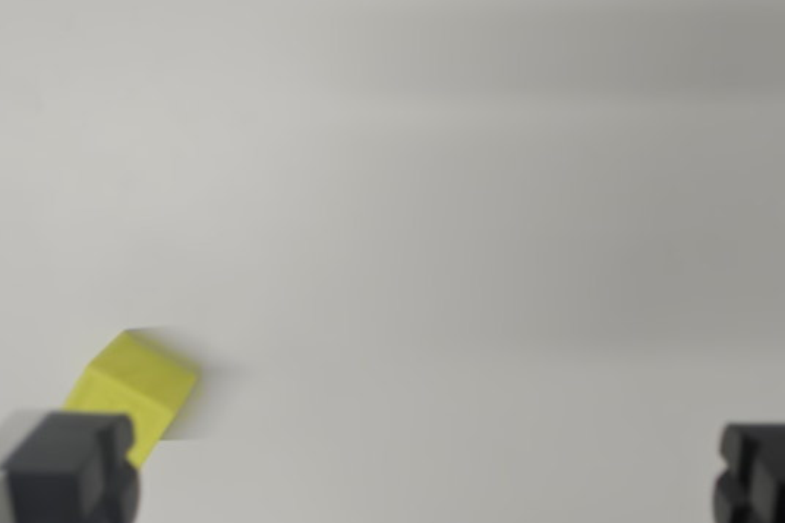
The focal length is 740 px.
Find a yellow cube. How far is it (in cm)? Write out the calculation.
Position in the image: (136, 378)
Edge pixels: (89, 364), (171, 421)
Size in the image = √((171 − 89)² + (421 − 364)²) = 100 px
Actual size ≈ 5.4 cm
Depth = focal length × actual size / size in the image = 740 × 5.4 / 100 = 40.0 cm
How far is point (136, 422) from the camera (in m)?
0.415
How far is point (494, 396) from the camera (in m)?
0.480
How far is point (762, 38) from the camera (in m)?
0.436
